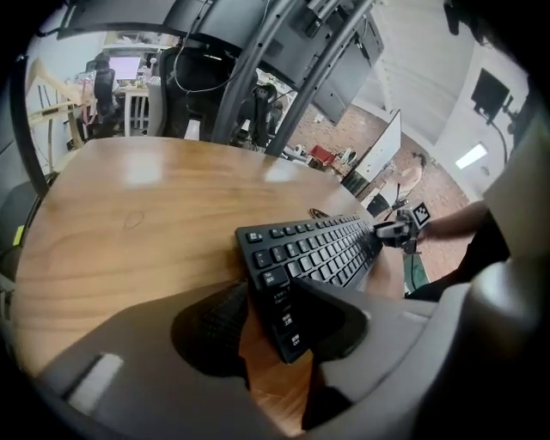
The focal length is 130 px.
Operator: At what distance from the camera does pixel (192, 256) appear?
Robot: About 105 millimetres
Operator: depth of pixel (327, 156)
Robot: About 3130 millimetres
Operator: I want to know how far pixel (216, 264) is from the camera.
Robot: About 112 millimetres
